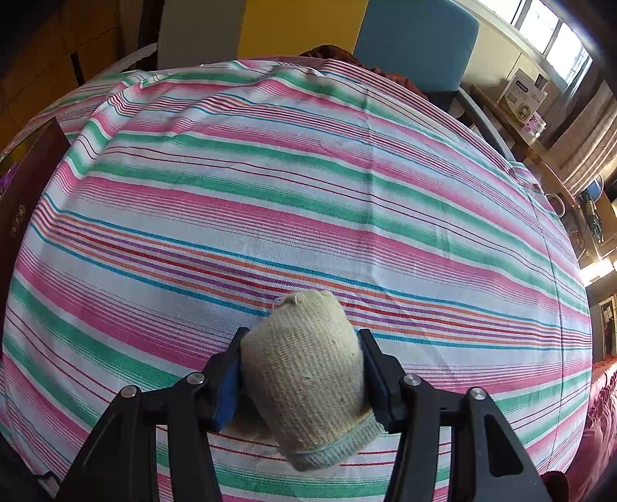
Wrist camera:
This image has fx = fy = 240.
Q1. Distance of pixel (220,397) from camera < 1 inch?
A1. no

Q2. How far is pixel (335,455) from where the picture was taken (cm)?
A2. 7.5 centimeters

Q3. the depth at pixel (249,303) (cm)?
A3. 12.7 centimeters

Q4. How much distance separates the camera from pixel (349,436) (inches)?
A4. 3.1 inches

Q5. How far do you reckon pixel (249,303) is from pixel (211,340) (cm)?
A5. 2.9 centimeters

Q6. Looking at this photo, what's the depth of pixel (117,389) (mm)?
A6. 89 millimeters

